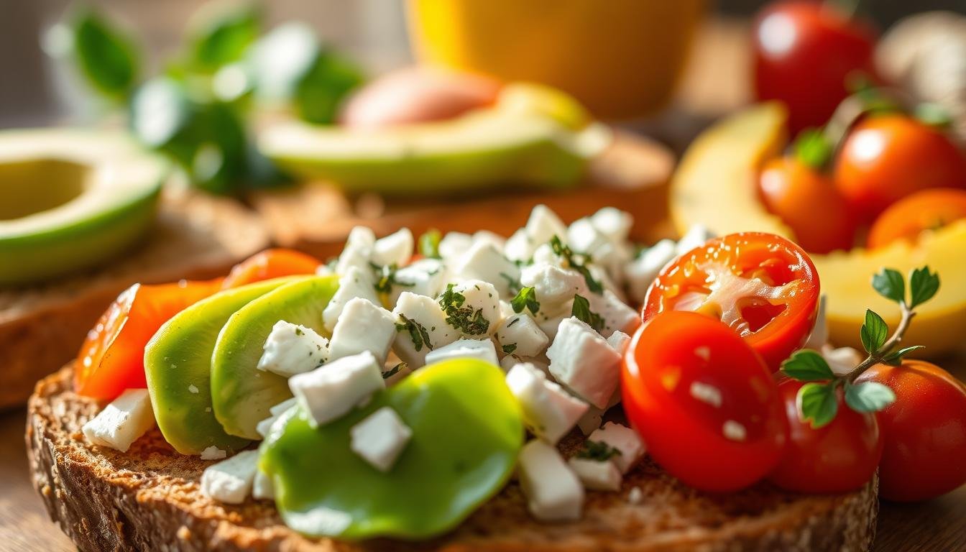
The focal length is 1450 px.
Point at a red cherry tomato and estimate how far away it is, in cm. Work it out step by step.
Location: (744, 290)
Edge pixels: (660, 272), (817, 305)
Apparent size = sqrt((817 - 660)**2 + (305 - 272)**2) = 160 px
Real size ~ 2.9 cm
Distance = focal length * real size / apparent size = 1450 * 2.9 / 160 = 26.3 cm
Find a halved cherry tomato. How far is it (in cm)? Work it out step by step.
Location: (702, 402)
Edge pixels: (646, 323), (758, 478)
Apparent size = sqrt((758 - 646)**2 + (478 - 323)**2) = 191 px
Real size ~ 3.2 cm
Distance = focal length * real size / apparent size = 1450 * 3.2 / 191 = 24.3 cm
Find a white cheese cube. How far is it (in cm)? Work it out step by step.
Location: (337, 386)
Edge pixels: (298, 402), (381, 367)
Apparent size = sqrt((381 - 298)**2 + (402 - 367)**2) = 90 px
Real size ~ 1.5 cm
Distance = focal length * real size / apparent size = 1450 * 1.5 / 90 = 24.2 cm
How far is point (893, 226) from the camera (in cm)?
35.6
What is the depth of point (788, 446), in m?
0.24
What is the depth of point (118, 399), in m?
0.27
